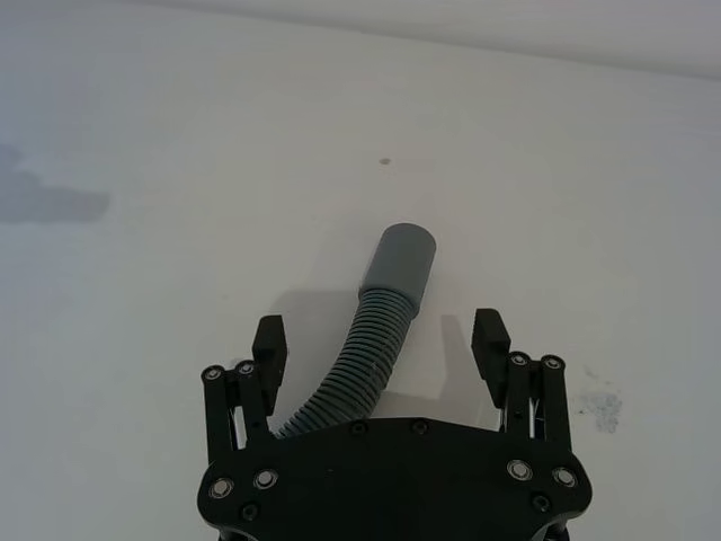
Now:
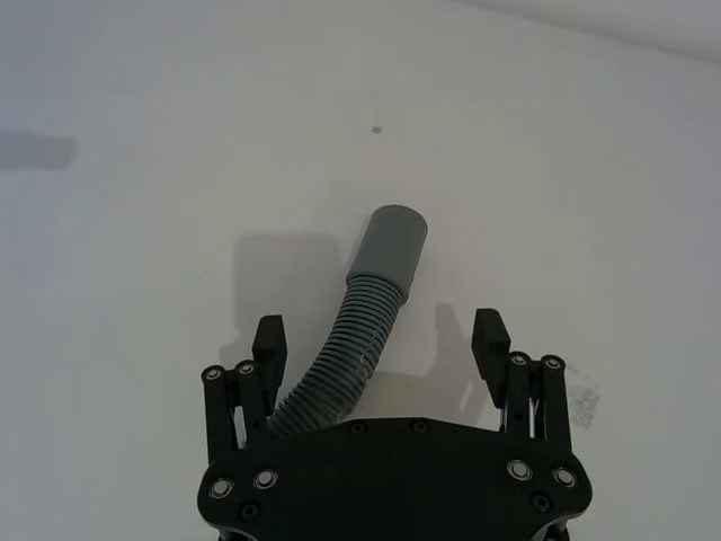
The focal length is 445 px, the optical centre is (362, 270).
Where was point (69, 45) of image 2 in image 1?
[106, 111]
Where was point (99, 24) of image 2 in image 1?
[132, 91]
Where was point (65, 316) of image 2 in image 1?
[96, 346]
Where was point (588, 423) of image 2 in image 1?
[613, 428]
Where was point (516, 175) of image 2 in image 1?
[521, 194]
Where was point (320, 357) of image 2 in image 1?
[333, 369]
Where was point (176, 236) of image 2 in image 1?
[198, 268]
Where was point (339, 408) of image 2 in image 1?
[353, 414]
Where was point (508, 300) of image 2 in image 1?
[521, 311]
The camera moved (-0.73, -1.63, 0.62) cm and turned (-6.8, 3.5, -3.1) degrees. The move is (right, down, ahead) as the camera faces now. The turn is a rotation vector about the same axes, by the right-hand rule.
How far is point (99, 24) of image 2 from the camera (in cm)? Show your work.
Match in image 1: (132, 91)
Lens distortion: small
Without the rotation = (132, 91) rotated by (6.8, -3.5, 3.1) degrees = (94, 4)
Parallax in y = 4 - 24 = -20 px
Pixels from centre = 4 - 270 = -266 px
Depth = (focal length · move down - pixels from centre · move ahead) / parallax = (445 · (-1.63) - (-266) · 0.62) / (-20) = (-725.35 - (-164.92)) / (-20) = -560.43 / (-20) = 28.0 cm
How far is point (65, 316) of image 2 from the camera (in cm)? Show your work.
Match in image 1: (96, 346)
Lens distortion: small
Without the rotation = (96, 346) rotated by (6.8, -3.5, 3.1) degrees = (59, 279)
Parallax in y = 279 - 316 = -37 px
Pixels from centre = 279 - 270 = 9 px
Depth = (focal length · move down - pixels from centre · move ahead) / parallax = (445 · (-1.63) - 9 · 0.62) / (-37) = (-725.35 - 5.58) / (-37) = -730.93 / (-37) = 19.8 cm
